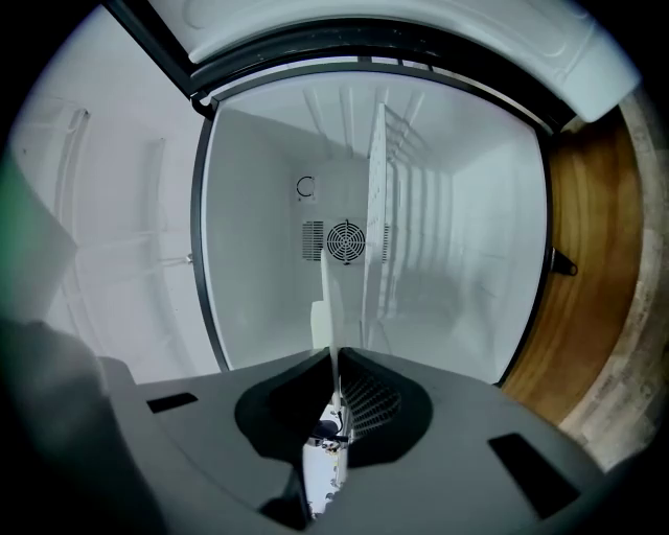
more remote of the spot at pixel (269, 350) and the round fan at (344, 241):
the round fan at (344, 241)
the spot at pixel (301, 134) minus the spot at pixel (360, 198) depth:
-95 millimetres
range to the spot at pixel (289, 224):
356 millimetres
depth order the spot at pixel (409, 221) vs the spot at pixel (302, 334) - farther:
the spot at pixel (409, 221)
